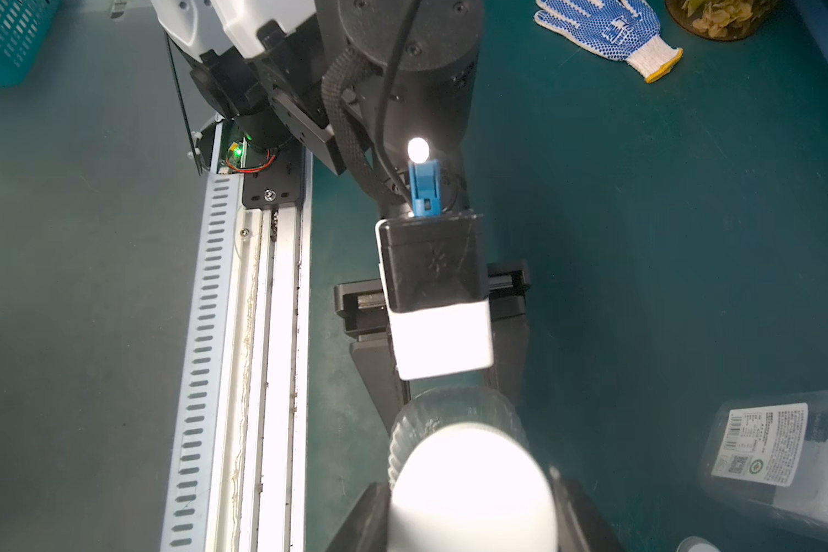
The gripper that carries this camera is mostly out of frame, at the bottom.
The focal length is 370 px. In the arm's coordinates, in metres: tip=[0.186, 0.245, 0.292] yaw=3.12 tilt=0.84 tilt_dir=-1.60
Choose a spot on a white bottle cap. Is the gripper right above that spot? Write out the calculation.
White bottle cap: at (470, 529)
Spot straight below the gripper: (479, 508)
Gap right in the picture ≈ -0.003 m
Gap up in the picture ≈ -0.002 m
Picture right, in the arm's axes = (cos(yaw), sin(yaw)) = (cos(3.12), sin(3.12)) = (-1.000, 0.022)
Picture up, in the arm's axes = (-sin(yaw), cos(yaw)) = (-0.022, -1.000)
Move = gap right × picture right + gap up × picture up = -0.003 × (-1.000, 0.022) + (-0.002) × (-0.022, -1.000) = (0.003, 0.002) m
Target = tip + move = (0.186, 0.245) + (0.003, 0.002) = (0.189, 0.247) m
Distance to move = √(0.003² + 0.002²) = 0.004 m
Lined up (within 0.02 m)? 0.004 < 0.02, so yes
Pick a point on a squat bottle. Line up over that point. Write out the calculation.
Squat bottle: at (823, 471)
Spot straight below the gripper: (479, 508)
Gap right in the picture ≈ 0.229 m
Gap up in the picture ≈ 0.005 m
Picture right, in the arm's axes = (cos(yaw), sin(yaw)) = (cos(3.12), sin(3.12)) = (-1.000, 0.022)
Picture up, in the arm's axes = (-sin(yaw), cos(yaw)) = (-0.022, -1.000)
Move = gap right × picture right + gap up × picture up = 0.229 × (-1.000, 0.022) + 0.005 × (-0.022, -1.000) = (-0.229, 0.000) m
Target = tip + move = (0.186, 0.245) + (-0.229, 0.000) = (-0.043, 0.245) m
Distance to move = √((-0.229)² + 0.000²) = 0.229 m
Lined up to begin with (within 0.02 m)? 0.229 ≥ 0.02, so no
